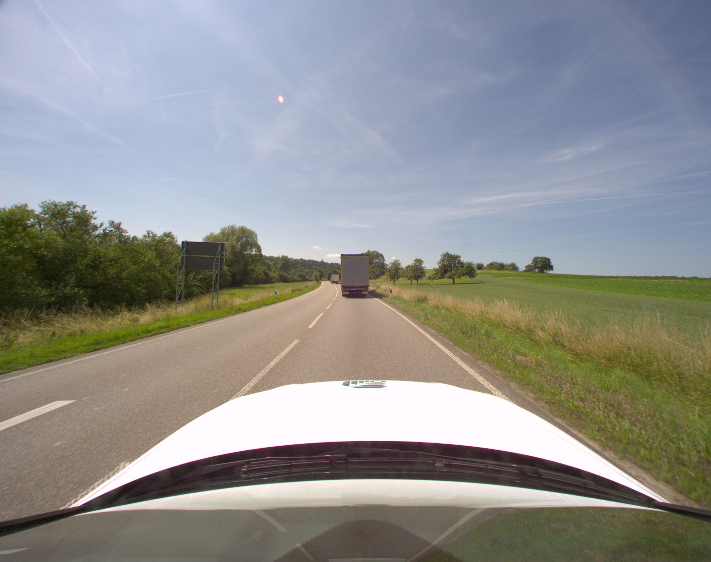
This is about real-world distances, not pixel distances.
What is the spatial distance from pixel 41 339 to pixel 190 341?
3845 mm

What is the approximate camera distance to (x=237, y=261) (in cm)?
6003

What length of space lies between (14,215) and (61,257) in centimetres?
249

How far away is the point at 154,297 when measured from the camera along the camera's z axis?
22.3 meters

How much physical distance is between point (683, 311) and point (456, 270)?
41554 mm

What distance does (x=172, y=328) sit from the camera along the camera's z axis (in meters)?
8.85

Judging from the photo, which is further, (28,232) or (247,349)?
(28,232)

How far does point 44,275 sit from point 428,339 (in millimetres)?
19270

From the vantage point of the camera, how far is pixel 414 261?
61146 mm

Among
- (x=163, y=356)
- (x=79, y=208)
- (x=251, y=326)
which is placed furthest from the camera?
(x=79, y=208)

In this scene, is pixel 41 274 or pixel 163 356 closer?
pixel 163 356

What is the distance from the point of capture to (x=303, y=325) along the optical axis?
9.46 meters

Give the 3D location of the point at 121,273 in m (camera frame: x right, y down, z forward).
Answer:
(-14.84, -0.39, 16.50)

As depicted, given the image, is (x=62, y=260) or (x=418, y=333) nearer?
(x=418, y=333)

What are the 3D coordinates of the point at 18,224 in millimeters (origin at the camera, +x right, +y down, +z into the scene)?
(-14082, -2247, 10944)

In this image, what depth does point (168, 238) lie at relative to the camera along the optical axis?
69.9 feet

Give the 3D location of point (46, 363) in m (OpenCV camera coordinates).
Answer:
(-6.21, 1.64, 5.25)

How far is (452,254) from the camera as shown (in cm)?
5986

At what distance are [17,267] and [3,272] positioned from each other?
129 centimetres

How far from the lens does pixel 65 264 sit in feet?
48.0

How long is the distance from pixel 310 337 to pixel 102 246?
19002mm

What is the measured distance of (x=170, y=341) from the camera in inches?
276

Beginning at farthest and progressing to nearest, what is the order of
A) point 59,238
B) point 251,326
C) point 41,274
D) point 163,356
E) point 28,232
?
point 41,274, point 59,238, point 28,232, point 251,326, point 163,356
